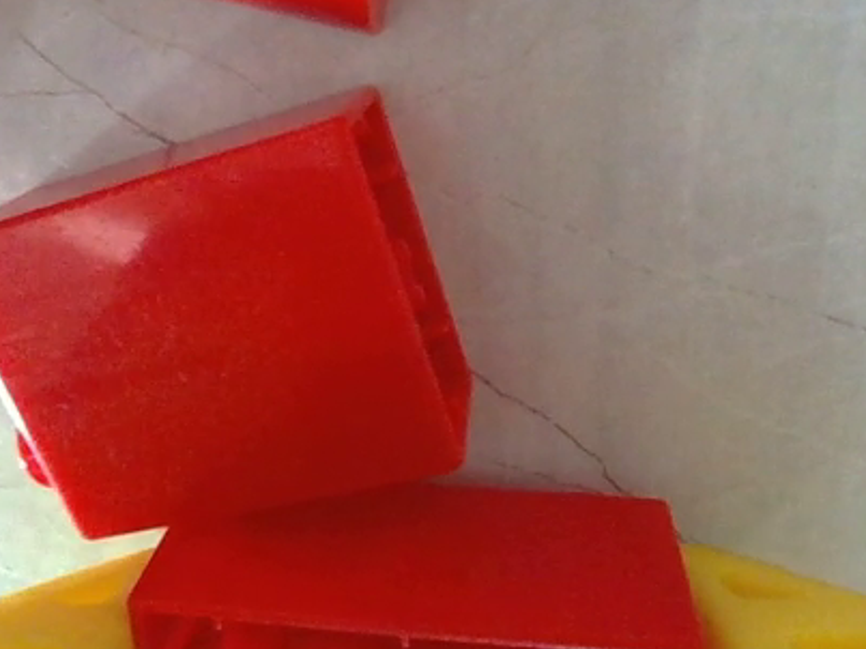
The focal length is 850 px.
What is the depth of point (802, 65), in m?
0.070
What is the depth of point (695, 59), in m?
0.071
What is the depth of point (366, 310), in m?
0.067
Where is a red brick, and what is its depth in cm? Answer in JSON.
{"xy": [415, 581], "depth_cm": 7.4}
